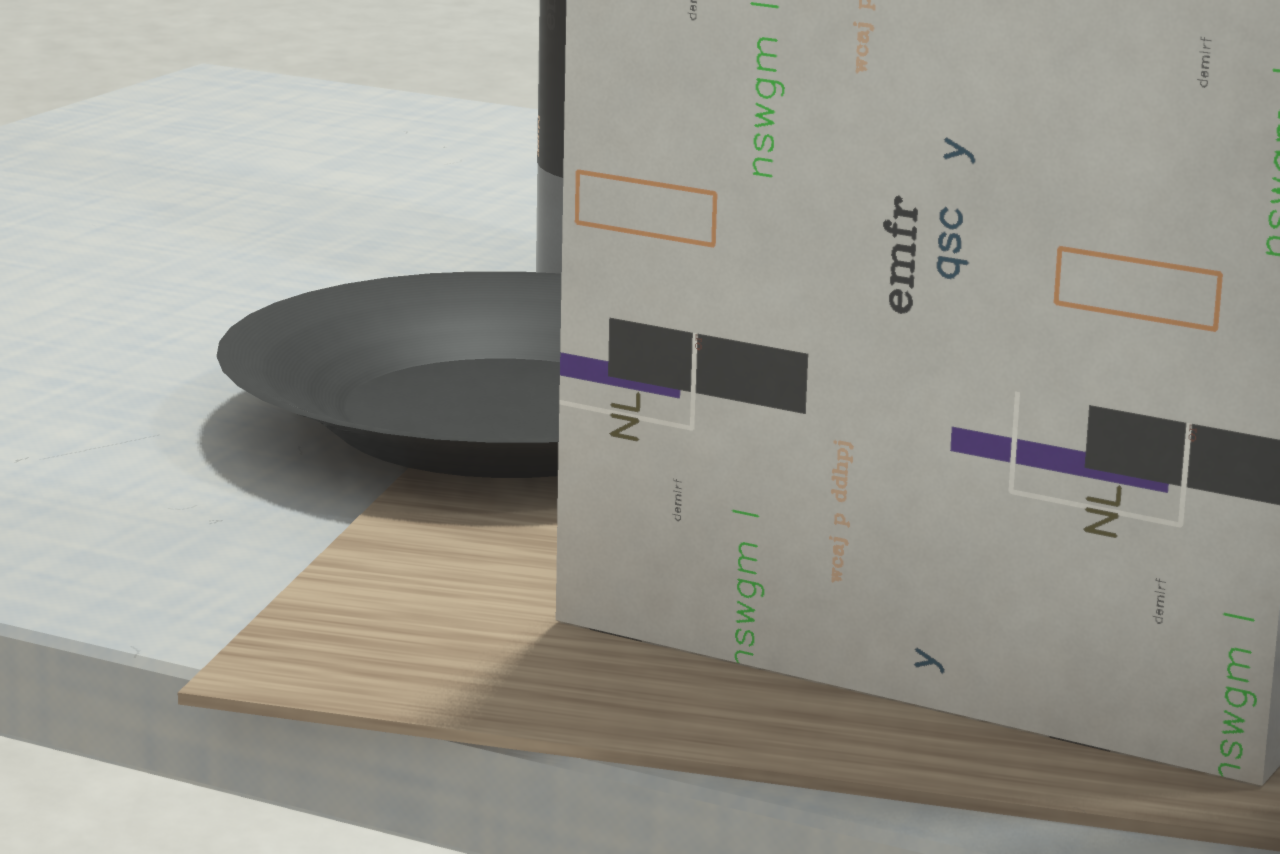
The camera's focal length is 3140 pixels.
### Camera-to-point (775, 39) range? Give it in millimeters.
approximately 623 millimeters

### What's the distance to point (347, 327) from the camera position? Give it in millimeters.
approximately 851 millimeters

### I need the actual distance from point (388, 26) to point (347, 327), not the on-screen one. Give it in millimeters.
approximately 4271 millimeters

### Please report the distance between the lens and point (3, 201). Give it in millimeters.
approximately 1030 millimeters

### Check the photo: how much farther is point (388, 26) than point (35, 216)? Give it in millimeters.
approximately 4051 millimeters

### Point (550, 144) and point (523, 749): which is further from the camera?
point (550, 144)

